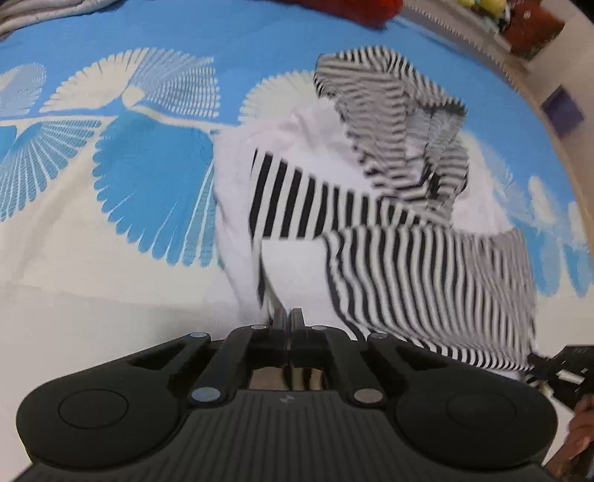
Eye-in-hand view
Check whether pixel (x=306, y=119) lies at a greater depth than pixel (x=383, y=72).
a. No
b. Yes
a

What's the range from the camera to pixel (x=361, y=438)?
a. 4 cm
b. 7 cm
a

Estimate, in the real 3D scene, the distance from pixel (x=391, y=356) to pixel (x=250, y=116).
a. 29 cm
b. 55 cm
a

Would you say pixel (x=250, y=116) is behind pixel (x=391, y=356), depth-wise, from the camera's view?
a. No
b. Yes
b

